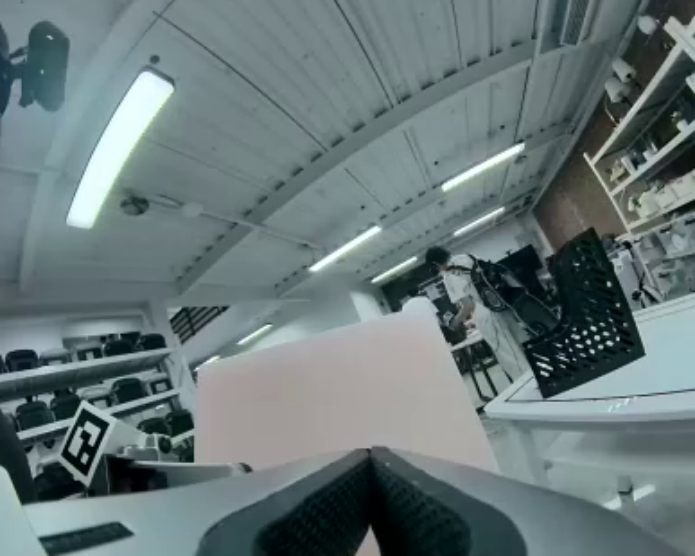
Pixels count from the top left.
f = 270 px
<question>Under 0.22m from the camera, pixel column 570, row 271?</question>
<answer>nope</answer>
<question>Need to know the nearer one: pixel column 430, row 176 or pixel column 173, row 139.</question>
<answer>pixel column 173, row 139</answer>
<question>Measure the straight-line distance from pixel column 196, row 345 to pixel column 570, row 271.</question>
<answer>6.26m</answer>
<question>I need to know if pixel column 196, row 345 is closer than 10m to the camera.</question>
<answer>yep</answer>
